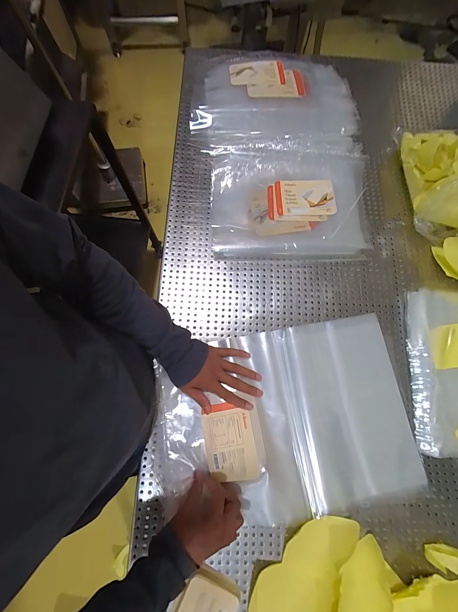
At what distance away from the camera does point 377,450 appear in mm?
480

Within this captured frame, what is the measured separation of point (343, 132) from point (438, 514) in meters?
0.772

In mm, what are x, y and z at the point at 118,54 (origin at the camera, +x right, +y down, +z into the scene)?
(-661, -1504, 1538)

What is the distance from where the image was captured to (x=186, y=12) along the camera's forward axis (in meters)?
1.438

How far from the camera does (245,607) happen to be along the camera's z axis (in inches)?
16.45

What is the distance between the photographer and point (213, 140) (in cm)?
58.4

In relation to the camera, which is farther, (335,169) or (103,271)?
(335,169)

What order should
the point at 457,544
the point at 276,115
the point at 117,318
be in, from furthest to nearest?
the point at 276,115
the point at 457,544
the point at 117,318

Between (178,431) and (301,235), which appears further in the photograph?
(301,235)

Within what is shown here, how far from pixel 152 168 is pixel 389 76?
1318mm

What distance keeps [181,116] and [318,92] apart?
0.327m

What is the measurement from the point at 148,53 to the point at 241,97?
1509 mm

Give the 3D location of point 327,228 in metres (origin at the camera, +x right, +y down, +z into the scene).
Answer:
(0.210, -0.166, 0.550)

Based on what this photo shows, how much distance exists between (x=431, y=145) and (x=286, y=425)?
652 millimetres

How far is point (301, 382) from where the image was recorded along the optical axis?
49.2 cm

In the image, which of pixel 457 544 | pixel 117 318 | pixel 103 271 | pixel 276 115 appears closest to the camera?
pixel 103 271

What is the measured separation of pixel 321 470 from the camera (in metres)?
0.466

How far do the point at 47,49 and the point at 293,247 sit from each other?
4.115 ft

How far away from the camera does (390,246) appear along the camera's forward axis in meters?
0.566

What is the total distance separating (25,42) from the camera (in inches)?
35.03

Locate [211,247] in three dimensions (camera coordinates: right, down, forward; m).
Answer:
(-0.037, -0.123, 0.544)

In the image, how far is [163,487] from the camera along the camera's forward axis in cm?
43.8

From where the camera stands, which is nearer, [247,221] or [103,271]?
[103,271]
